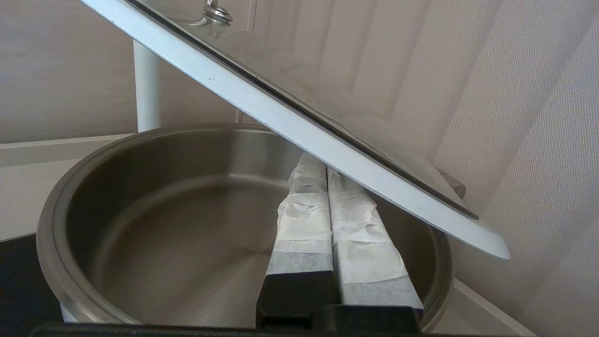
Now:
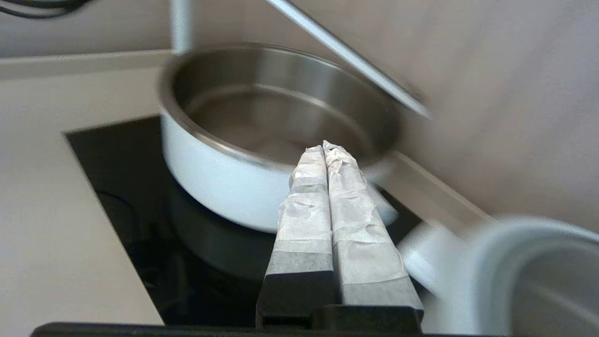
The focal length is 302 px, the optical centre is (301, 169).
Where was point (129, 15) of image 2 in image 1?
[88, 98]
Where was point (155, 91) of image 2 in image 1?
hidden
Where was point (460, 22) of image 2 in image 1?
[497, 92]
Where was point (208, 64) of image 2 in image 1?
[161, 155]
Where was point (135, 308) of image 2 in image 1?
out of view
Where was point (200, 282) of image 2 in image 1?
out of view
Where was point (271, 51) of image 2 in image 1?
[246, 132]
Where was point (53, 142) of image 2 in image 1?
out of view
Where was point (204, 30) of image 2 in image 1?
[181, 113]
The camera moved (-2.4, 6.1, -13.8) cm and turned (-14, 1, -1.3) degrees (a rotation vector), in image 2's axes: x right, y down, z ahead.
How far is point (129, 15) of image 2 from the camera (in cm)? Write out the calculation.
Same point in image 1: (88, 98)
Lens distortion: small
With the camera's turn undone = (88, 98) rotated by (14, -1, 1.3) degrees = (61, 6)
Parallax in x = 61 - 129 = -68 px
Pixels from centre = 61 - 301 = -240 px
Depth = (focal length * move right - pixels from centre * move ahead) / parallax = (302 * (-2.4) - (-240) * (-13.8)) / (-68) = (-724.8 - 3312) / (-68) = -4036.8 / (-68) = 59.4 cm
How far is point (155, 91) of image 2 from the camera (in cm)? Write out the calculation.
Same point in image 1: hidden, so can't triangulate
Depth ~ 55.1 cm
